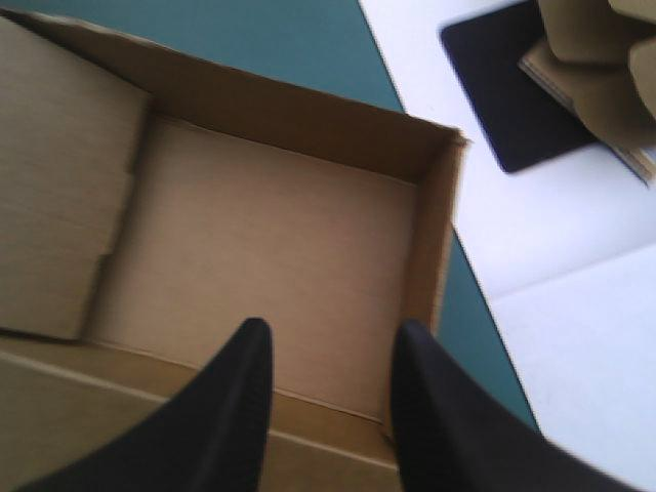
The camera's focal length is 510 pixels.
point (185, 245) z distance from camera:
37.5 centimetres
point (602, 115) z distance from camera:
39.4 centimetres
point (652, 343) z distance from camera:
37.3 centimetres
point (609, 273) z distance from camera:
38.4 centimetres
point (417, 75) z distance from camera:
41.8 centimetres
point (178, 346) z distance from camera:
35.2 centimetres
